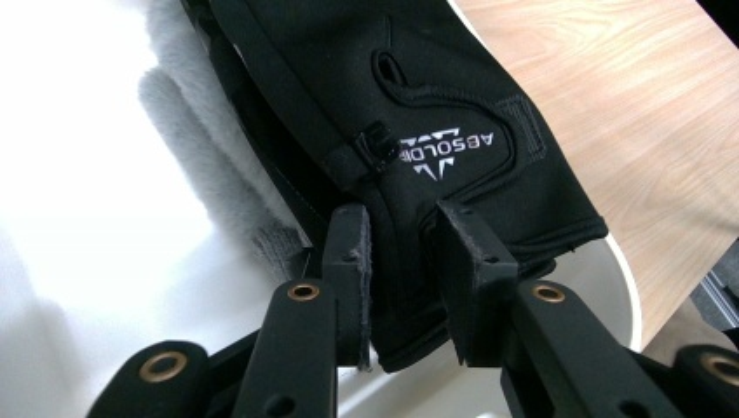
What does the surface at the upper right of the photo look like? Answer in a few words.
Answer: Light wood-grain tabletop
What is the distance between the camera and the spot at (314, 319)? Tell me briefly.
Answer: The estimated depth of the spot at (314, 319) from the camera is 63 mm.
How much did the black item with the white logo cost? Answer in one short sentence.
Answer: The photo doesn't show a price, so I can't tell what it cost.
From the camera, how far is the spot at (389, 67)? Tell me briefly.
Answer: The distance from the camera to the spot at (389, 67) is 134 mm.
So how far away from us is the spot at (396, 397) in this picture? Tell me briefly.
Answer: The estimated depth of the spot at (396, 397) from the camera is 191 mm.
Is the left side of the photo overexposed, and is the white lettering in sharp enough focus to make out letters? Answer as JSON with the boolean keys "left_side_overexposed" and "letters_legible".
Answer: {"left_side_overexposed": true, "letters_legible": true}
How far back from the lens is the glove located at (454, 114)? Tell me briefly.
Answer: The glove located at (454, 114) lies at roughly 132 mm from the camera.
